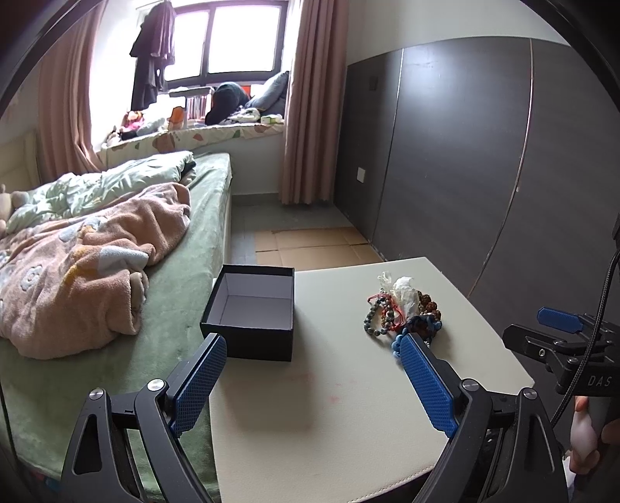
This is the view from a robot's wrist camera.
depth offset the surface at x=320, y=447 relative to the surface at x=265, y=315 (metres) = -0.14
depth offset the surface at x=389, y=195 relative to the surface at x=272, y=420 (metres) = 0.95
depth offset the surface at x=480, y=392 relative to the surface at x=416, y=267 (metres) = -0.39
